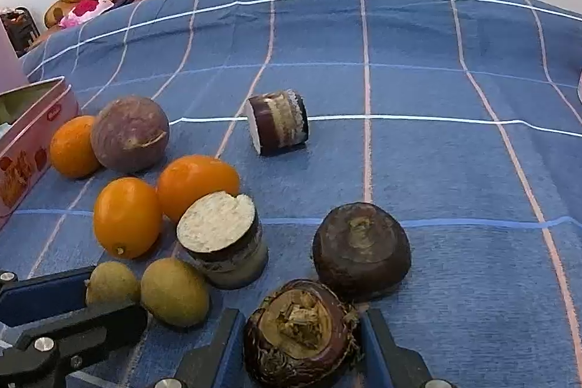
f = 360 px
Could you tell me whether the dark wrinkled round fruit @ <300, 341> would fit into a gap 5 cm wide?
yep
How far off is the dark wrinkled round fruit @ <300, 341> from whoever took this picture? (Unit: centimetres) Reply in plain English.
The estimated depth of the dark wrinkled round fruit @ <300, 341> from the camera is 10.5 cm.
